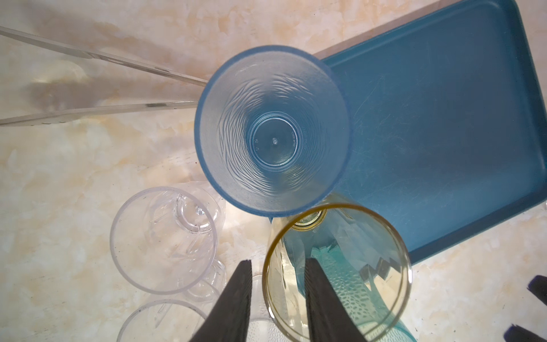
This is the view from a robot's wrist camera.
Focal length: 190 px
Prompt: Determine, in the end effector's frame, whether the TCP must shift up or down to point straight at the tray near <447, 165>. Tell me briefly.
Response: Move the gripper down.

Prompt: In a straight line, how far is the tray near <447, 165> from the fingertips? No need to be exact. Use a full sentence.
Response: The distance separating the tray near <447, 165> from the fingertips is 11 in.

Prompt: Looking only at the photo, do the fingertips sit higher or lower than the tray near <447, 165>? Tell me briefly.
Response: The fingertips are lower in the photo.

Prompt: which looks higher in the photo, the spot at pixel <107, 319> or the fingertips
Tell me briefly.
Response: The fingertips are higher in the photo.

